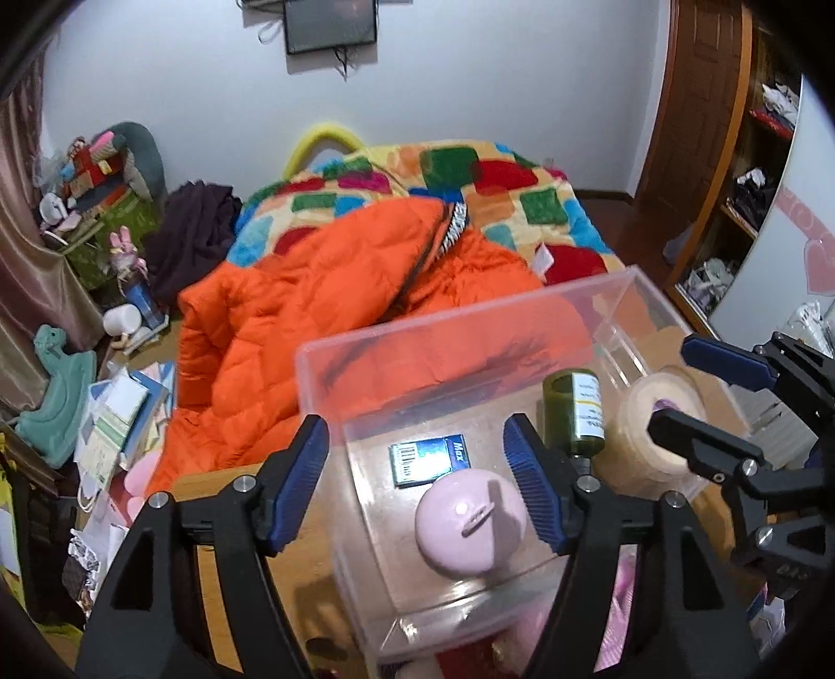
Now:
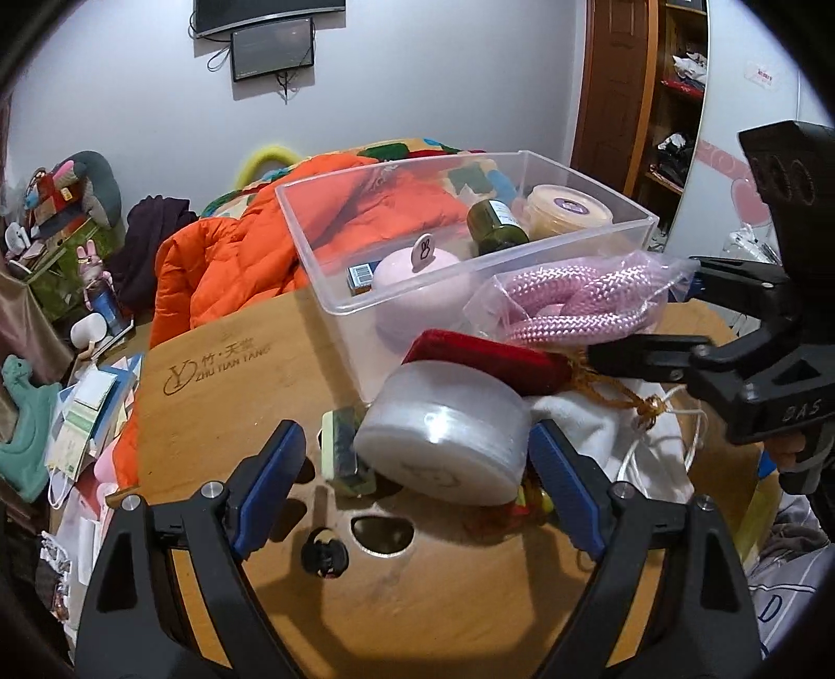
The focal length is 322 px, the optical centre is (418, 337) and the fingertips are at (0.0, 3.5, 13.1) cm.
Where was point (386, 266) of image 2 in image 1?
[432, 515]
